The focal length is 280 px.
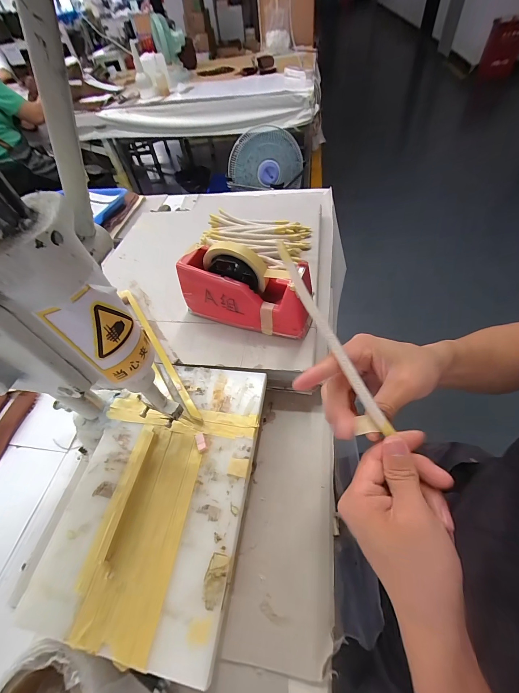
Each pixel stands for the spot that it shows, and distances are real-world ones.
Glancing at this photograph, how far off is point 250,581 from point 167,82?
211.1 cm

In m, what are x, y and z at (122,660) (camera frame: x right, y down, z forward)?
(-0.118, 0.270, 0.245)

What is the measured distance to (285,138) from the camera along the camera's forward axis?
147.6cm

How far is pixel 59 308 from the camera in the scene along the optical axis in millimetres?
172

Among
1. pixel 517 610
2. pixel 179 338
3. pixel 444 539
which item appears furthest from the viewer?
pixel 179 338

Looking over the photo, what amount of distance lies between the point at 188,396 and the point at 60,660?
266 mm

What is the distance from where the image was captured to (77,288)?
175 millimetres

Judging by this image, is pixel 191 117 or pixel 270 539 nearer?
pixel 270 539

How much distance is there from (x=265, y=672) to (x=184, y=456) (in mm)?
213

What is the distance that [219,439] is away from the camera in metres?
0.351

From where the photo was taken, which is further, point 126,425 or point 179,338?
point 179,338

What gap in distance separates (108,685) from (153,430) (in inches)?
8.80

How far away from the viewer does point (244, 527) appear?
347mm

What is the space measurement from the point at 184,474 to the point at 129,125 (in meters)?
1.841

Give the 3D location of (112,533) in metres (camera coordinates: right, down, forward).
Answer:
(-0.152, 0.194, 0.294)

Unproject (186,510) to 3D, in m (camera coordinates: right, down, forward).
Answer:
(-0.079, 0.177, 0.308)

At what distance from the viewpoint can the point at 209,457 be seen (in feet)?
1.114

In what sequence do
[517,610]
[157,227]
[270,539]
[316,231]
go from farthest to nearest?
[157,227] > [316,231] > [270,539] > [517,610]

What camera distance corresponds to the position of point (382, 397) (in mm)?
254

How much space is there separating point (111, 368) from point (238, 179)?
154.1cm

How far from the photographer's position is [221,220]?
59.8cm

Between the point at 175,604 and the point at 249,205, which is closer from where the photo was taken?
the point at 175,604

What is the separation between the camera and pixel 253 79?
1.533 metres
